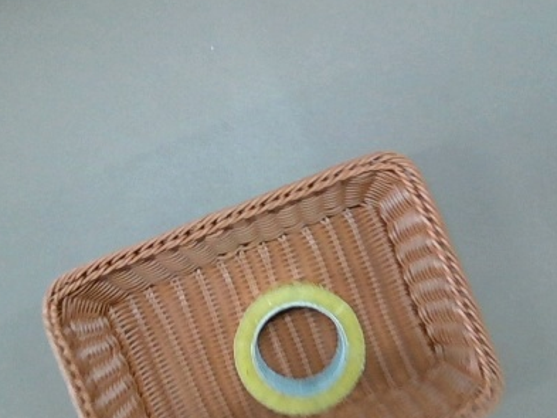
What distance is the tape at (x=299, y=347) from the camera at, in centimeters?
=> 51.3 cm from the camera.
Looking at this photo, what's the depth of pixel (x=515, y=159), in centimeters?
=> Close to 53.0 cm.
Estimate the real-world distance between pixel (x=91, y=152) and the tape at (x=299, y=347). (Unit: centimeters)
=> Roughly 27.3 cm.
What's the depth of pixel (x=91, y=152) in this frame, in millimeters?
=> Approximately 527 mm.
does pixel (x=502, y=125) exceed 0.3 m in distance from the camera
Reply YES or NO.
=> YES
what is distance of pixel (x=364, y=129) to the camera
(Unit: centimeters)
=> About 53.1 cm from the camera.
